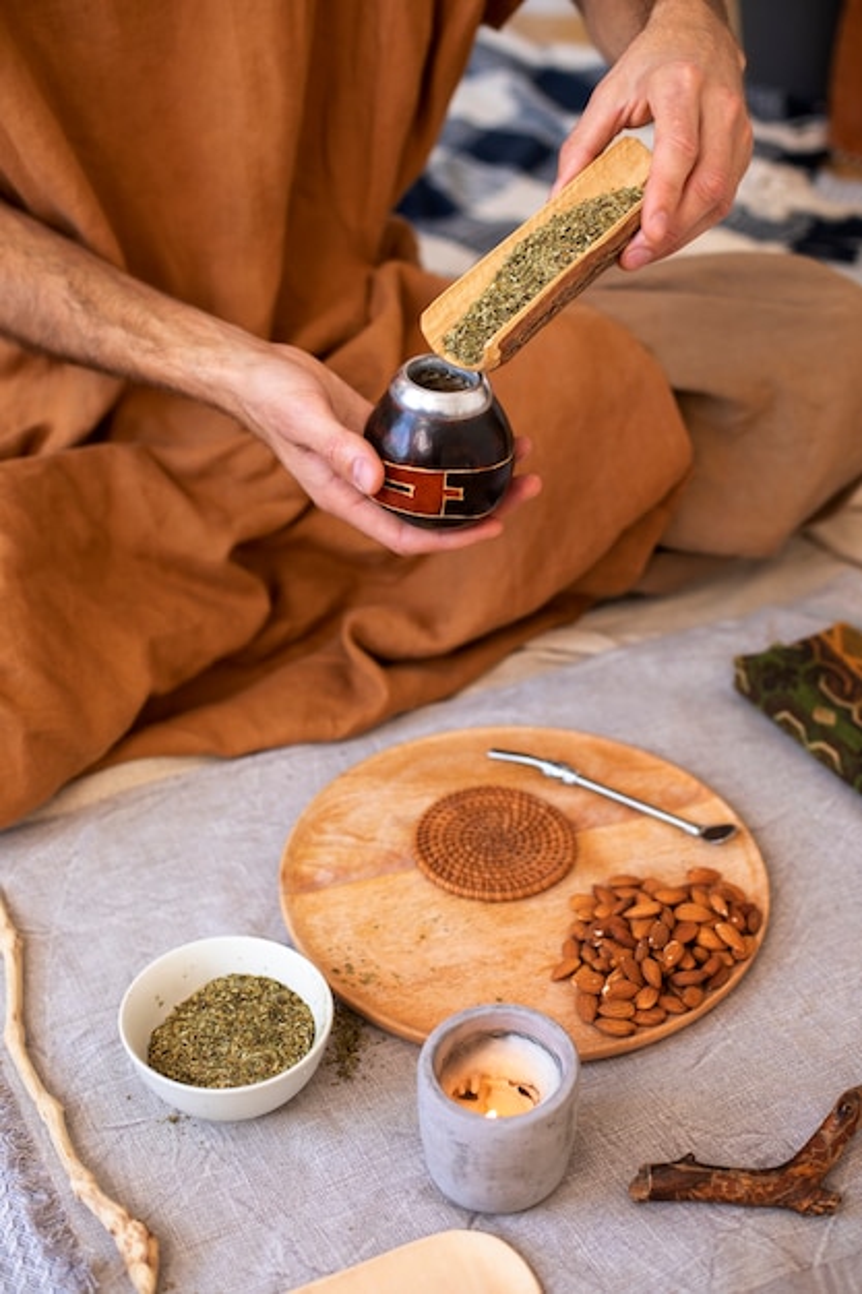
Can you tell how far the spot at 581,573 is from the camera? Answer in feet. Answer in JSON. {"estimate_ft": 5.8}
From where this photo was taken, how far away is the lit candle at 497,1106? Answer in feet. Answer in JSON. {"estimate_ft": 4.2}
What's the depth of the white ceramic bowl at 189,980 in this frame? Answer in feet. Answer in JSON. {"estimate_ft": 4.5}
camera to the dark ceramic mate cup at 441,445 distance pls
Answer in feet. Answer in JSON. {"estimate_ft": 4.7}
